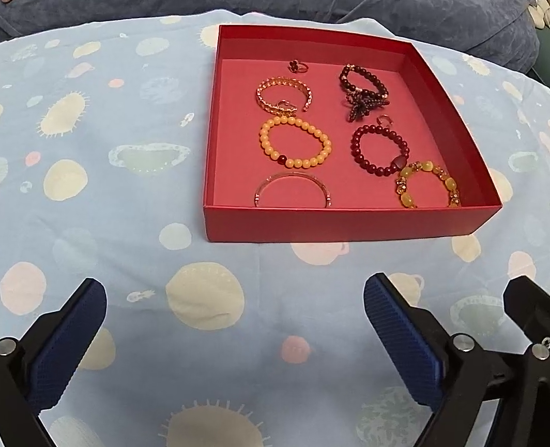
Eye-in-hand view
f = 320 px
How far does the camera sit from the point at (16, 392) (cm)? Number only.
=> 4.5
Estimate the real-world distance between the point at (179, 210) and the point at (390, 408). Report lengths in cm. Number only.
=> 22.1
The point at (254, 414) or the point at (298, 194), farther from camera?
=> point at (298, 194)
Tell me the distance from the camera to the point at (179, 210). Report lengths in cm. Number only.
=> 24.3
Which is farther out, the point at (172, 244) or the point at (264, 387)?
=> point at (172, 244)
